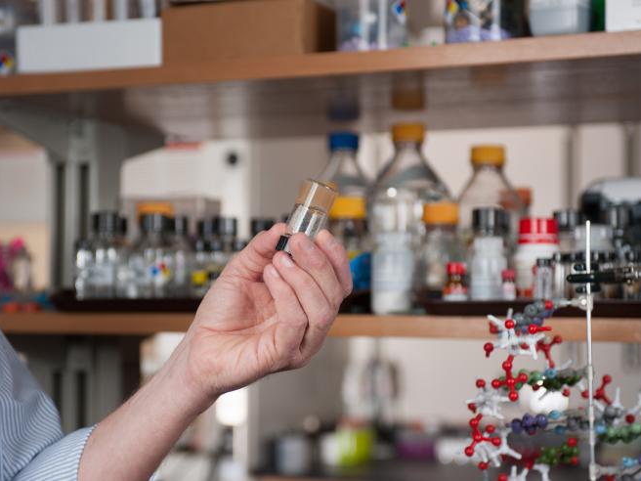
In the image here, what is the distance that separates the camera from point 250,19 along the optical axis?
4.42 ft

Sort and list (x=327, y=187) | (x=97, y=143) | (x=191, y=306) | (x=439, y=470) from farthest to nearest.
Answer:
(x=439, y=470) > (x=97, y=143) > (x=191, y=306) > (x=327, y=187)

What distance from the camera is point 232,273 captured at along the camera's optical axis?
0.95m

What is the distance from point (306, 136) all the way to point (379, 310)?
57 centimetres

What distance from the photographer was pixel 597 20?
126 cm

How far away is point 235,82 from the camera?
4.41 ft

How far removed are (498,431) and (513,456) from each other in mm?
29

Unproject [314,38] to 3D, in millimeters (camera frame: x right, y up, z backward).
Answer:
(-9, 283, -1349)

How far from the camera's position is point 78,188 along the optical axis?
167 cm

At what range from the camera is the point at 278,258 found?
855 millimetres

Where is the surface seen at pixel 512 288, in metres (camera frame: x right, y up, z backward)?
(0.25, -0.06, -1.24)

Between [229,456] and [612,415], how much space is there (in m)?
2.48

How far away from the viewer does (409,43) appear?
4.59 ft

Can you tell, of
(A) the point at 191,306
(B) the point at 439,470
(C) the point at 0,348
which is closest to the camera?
(C) the point at 0,348

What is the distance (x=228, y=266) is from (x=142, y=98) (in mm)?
604

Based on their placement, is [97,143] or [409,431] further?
[409,431]

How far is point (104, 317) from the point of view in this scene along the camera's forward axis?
1.40 meters

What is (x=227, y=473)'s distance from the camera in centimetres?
322

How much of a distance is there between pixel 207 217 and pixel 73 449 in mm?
604

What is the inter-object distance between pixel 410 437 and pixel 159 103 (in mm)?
2397

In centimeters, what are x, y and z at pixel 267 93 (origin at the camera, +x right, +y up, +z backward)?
(-8, 22, -143)

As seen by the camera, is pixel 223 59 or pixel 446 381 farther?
pixel 446 381

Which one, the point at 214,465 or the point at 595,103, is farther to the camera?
the point at 214,465
